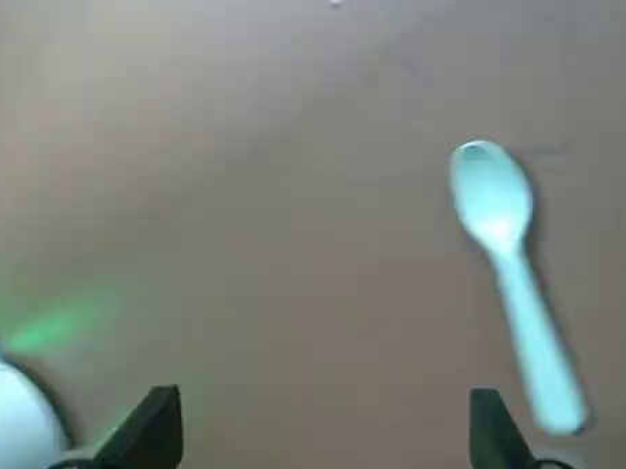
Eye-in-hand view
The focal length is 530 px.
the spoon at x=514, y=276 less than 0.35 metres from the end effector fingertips Yes
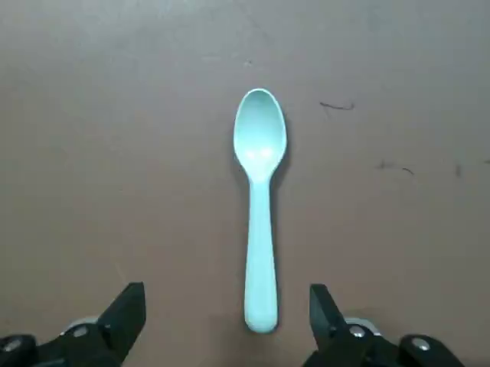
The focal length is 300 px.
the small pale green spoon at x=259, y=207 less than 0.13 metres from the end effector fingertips Yes
